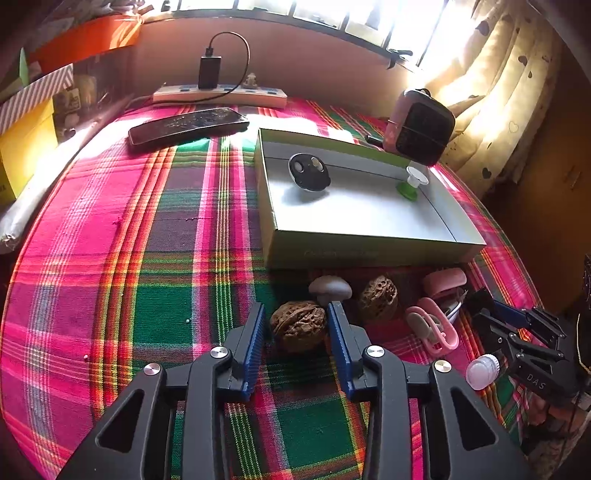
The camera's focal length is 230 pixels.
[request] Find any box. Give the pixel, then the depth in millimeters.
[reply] column 373, row 255, 155 millimetres
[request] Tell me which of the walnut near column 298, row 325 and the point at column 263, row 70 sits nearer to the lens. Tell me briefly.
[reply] That would be the walnut near column 298, row 325.
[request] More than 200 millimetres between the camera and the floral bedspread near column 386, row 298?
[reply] I don't see a floral bedspread.
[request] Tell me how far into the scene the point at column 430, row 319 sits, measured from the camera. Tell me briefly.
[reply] Close to 133 millimetres.
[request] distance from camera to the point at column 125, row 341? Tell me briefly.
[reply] That's 94 millimetres.
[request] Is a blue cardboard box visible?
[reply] no
